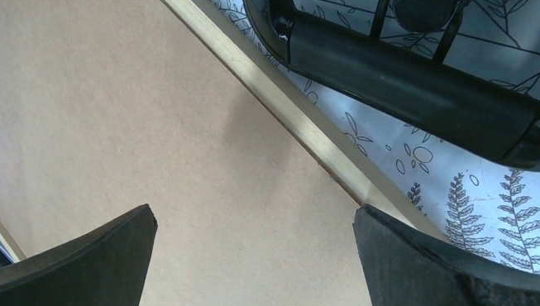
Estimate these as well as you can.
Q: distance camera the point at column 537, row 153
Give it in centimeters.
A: The point at column 537, row 153 sits 11.7 cm from the camera.
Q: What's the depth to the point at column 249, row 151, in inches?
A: In this image, the depth of the point at column 249, row 151 is roughly 7.3 in.
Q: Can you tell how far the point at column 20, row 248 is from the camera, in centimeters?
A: The camera is separated from the point at column 20, row 248 by 41.0 cm.
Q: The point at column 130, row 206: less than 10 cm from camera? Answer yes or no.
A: no
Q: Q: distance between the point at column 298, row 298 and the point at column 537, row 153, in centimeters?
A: Measured point to point, the point at column 298, row 298 and the point at column 537, row 153 are 13.6 cm apart.
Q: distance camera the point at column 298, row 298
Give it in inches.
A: The point at column 298, row 298 has a depth from the camera of 7.8 in.
